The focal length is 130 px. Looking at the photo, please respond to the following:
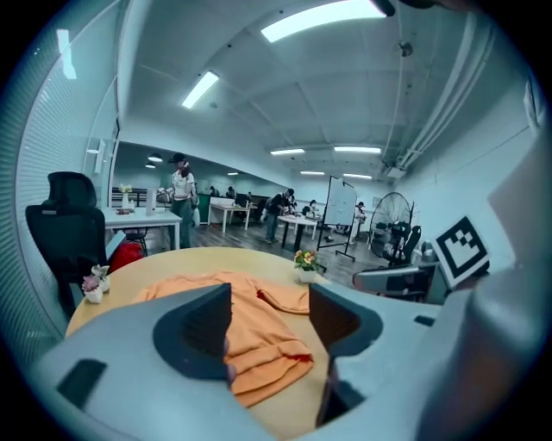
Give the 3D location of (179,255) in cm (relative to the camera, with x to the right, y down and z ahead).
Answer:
(-51.6, 19.5, 61.4)

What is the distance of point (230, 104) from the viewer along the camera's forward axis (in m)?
2.736

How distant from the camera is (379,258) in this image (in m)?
2.939

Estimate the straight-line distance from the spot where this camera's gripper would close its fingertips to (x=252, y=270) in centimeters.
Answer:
55.6

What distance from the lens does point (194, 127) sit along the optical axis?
9.316 ft

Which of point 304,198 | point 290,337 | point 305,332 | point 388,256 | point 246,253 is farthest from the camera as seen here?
point 304,198

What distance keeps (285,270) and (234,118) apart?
452.7 centimetres

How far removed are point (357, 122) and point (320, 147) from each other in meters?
1.727

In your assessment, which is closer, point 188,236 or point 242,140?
point 188,236

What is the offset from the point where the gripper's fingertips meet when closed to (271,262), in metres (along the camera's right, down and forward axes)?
(-0.021, 0.192, 0.620)

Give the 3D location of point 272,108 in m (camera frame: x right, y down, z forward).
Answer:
(-0.013, -2.991, 2.860)

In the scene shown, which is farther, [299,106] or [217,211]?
[217,211]

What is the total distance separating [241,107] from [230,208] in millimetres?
2930

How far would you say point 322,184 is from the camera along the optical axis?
202.60 inches

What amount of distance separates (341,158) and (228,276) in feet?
18.737

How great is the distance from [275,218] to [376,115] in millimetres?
3597

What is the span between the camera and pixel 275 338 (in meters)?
0.257

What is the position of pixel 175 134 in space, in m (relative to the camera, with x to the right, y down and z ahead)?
(-2.564, -2.242, 2.557)

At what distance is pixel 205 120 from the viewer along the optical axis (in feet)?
9.761

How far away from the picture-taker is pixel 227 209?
139.84 inches

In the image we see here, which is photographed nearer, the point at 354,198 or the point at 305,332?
the point at 305,332

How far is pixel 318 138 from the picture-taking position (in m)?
3.836

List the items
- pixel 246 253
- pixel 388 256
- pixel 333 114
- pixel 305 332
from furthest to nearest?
pixel 333 114, pixel 388 256, pixel 246 253, pixel 305 332

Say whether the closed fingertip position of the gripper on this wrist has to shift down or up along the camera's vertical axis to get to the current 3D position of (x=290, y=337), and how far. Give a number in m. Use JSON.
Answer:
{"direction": "down", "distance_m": 0.241}

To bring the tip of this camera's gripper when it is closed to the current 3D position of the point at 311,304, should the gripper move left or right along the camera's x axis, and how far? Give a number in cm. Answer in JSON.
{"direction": "right", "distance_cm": 2.0}

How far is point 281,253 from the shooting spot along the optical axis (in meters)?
2.715

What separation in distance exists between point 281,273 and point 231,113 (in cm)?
439.1
